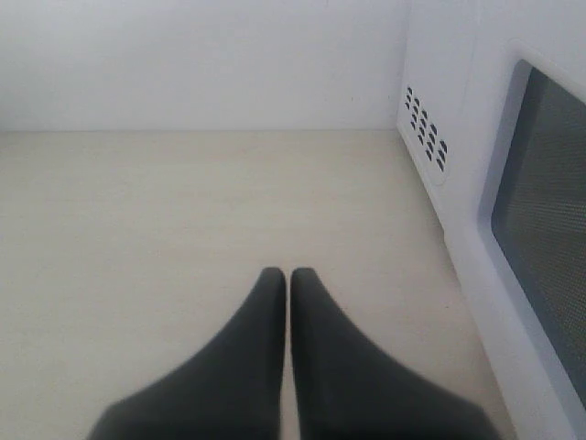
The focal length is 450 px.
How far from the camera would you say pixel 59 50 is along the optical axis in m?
0.598

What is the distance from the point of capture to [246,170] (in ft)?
1.890

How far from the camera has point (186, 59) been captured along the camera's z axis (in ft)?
1.979

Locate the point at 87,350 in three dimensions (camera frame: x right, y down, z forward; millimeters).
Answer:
(-153, 113, 342)

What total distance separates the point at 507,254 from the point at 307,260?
17.6 centimetres

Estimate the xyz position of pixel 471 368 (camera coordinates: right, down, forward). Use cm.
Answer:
(12.8, 11.9, 32.3)

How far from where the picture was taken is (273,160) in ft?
1.958

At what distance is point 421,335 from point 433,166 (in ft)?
0.625

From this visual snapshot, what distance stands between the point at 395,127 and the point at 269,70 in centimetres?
20.3

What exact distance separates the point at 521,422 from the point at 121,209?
418mm

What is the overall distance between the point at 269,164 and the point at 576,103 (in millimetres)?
393

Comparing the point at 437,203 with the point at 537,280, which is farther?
the point at 437,203

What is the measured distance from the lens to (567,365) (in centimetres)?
23.6

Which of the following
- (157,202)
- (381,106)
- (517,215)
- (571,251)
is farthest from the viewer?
(381,106)

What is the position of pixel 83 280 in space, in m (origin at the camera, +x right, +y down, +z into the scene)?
(-0.186, 0.072, 0.408)

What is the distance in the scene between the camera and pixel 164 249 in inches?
17.37

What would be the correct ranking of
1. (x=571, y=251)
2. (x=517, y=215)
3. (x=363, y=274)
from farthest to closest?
(x=363, y=274) > (x=517, y=215) > (x=571, y=251)

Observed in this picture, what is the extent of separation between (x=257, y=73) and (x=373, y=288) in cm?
35.3

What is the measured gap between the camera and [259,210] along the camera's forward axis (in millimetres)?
497

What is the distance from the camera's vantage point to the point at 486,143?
13.48 inches

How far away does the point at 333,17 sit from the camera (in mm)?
572

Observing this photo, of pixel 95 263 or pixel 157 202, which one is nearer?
pixel 95 263

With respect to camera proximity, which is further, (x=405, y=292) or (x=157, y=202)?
(x=157, y=202)
